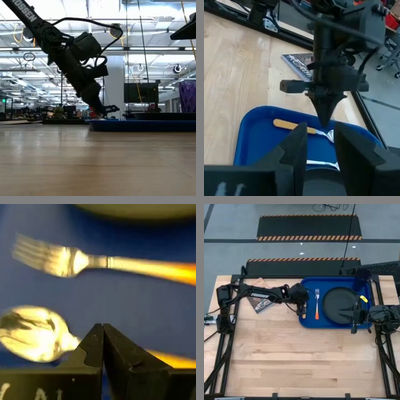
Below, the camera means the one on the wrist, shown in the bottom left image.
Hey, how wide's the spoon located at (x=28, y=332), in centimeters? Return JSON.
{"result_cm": 5.0}
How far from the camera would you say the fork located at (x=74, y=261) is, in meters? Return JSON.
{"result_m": 0.169}
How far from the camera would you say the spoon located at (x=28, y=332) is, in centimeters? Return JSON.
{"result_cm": 14.7}
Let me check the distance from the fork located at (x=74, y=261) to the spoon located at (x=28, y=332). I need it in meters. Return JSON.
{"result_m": 0.077}
